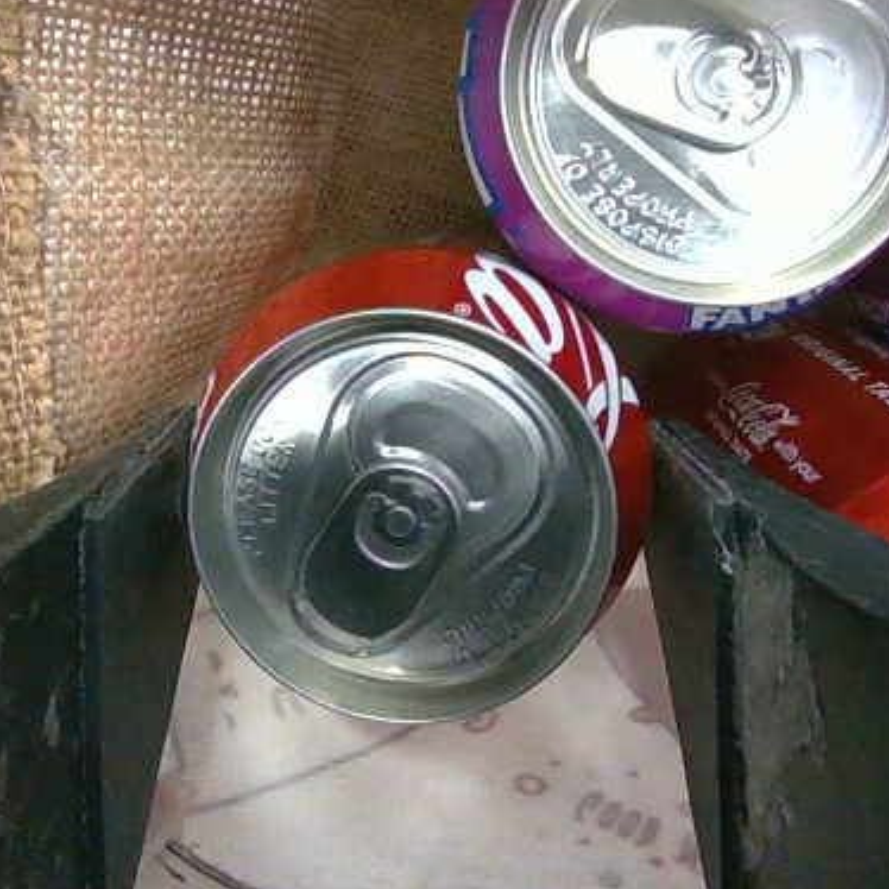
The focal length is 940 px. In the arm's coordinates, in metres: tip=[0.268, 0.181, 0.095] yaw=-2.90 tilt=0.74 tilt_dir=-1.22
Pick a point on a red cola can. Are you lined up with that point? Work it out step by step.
Red cola can: pixel (424, 483)
Spot straight below the gripper: (445, 422)
Error right in the picture ≈ 0.003 m
Error up in the picture ≈ 0.003 m
Picture right, in the arm's axes = (cos(yaw), sin(yaw)) = (cos(-2.90), sin(-2.90)) = (-0.971, -0.239)
Picture up, in the arm's axes = (-sin(yaw), cos(yaw)) = (0.239, -0.971)
Move = error right × picture right + error up × picture up = 0.003 × (-0.971, -0.239) + 0.003 × (0.239, -0.971) = (-0.002, -0.004) m
Goal = tip + move = (0.268, 0.181) + (-0.002, -0.004) = (0.266, 0.177) m
Length of the move = √((-0.002)² + (-0.004)²) = 0.004 m
Lined up (within 0.02 m)? 0.004 < 0.02, so yes
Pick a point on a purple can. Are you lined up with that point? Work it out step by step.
Purple can: pixel (709, 91)
Spot straight below the gripper: (445, 422)
Error right in the picture ≈ 0.035 m
Error up in the picture ≈ 0.049 m
Picture right, in the arm's axes = (cos(yaw), sin(yaw)) = (cos(-2.90), sin(-2.90)) = (-0.971, -0.239)
Picture up, in the arm's axes = (-sin(yaw), cos(yaw)) = (0.239, -0.971)
Move = error right × picture right + error up × picture up = 0.035 × (-0.971, -0.239) + 0.049 × (0.239, -0.971) = (-0.022, -0.056) m
Goal = tip + move = (0.268, 0.181) + (-0.022, -0.056) = (0.246, 0.125) m
Length of the move = √((-0.022)² + (-0.056)²) = 0.060 m
Lined up (within 0.02 m)? 0.060 ≥ 0.02, so no
